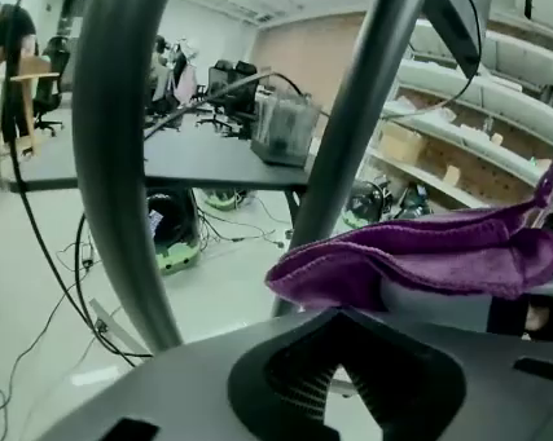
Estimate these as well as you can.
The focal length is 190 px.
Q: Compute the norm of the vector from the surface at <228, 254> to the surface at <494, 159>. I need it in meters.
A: 2.197
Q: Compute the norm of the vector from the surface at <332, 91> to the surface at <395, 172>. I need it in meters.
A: 1.717
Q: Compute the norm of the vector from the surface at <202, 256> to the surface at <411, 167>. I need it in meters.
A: 1.499
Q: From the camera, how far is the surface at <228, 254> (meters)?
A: 0.961
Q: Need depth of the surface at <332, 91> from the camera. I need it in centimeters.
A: 247.2
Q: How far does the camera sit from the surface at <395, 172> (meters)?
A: 1.644
